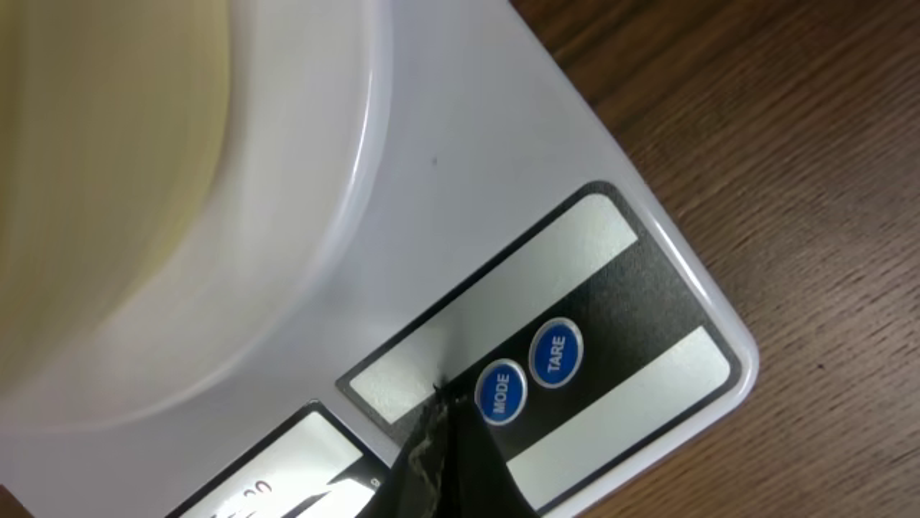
Measured at the fingertips, my distance to the bowl at (130, 187) is 0.075 metres.
